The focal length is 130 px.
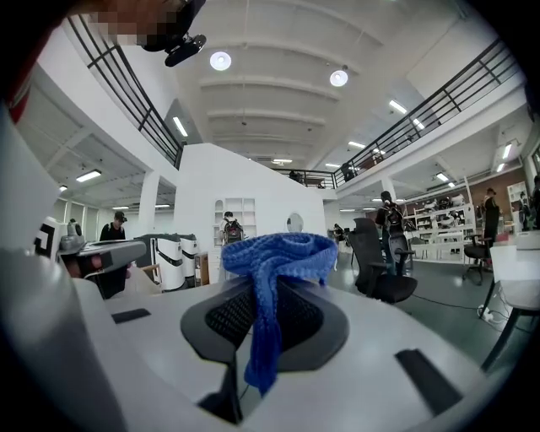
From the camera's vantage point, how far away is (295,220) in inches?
122.75

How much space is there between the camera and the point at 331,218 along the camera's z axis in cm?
559.4

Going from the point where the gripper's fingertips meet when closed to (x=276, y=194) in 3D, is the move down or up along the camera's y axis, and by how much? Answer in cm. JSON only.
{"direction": "up", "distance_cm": 53.6}

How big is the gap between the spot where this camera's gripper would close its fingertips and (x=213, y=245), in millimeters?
2880

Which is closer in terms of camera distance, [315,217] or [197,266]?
[197,266]

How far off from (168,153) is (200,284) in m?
3.36

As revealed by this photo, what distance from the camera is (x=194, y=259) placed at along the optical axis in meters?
2.18

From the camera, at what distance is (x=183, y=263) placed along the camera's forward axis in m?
2.00

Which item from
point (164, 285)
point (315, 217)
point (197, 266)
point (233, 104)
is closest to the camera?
point (164, 285)

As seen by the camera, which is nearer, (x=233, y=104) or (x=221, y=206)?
(x=221, y=206)

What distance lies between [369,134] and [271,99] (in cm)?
430.4

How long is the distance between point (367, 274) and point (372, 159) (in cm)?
393.5

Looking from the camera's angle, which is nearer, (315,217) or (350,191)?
(315,217)

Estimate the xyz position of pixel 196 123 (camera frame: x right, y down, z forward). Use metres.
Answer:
(-2.733, -3.336, 3.730)

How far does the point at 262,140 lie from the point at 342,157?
436.5cm

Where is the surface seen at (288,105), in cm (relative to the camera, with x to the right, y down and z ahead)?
(68.0, -416.4, 402.3)

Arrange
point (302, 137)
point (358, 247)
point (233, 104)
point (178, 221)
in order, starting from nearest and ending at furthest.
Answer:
point (358, 247)
point (178, 221)
point (233, 104)
point (302, 137)

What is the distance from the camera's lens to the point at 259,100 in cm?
380.2

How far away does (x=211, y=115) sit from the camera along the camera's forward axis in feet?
13.52

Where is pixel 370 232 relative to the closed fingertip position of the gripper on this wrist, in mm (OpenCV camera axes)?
(1184, 162, 1160)

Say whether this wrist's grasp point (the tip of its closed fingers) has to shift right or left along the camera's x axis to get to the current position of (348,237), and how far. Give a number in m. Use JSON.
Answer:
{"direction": "right", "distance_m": 0.836}

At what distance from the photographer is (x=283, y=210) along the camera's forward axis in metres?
3.07

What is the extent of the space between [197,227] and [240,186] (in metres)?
1.35

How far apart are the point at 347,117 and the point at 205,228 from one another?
601.4cm

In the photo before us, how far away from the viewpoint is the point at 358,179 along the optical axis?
12.007 feet

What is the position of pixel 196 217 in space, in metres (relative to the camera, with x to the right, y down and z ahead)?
(-1.698, 0.072, 2.683)

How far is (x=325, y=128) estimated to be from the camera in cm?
492.9
